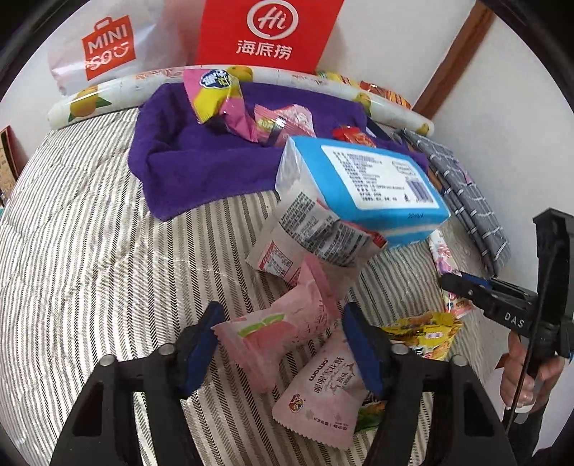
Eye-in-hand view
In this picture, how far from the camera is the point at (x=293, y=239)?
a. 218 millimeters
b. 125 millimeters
b. 125 millimeters
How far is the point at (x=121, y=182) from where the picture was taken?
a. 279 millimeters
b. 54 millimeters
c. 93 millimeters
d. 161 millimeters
d. 161 millimeters
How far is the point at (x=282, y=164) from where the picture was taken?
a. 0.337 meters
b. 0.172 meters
b. 0.172 meters
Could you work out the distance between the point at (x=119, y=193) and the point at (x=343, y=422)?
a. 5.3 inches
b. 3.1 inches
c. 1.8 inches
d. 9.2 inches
d. 9.2 inches
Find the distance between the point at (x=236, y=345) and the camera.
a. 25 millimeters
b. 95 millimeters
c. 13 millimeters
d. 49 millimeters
b. 95 millimeters
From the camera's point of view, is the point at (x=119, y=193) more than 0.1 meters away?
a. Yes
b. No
a. Yes
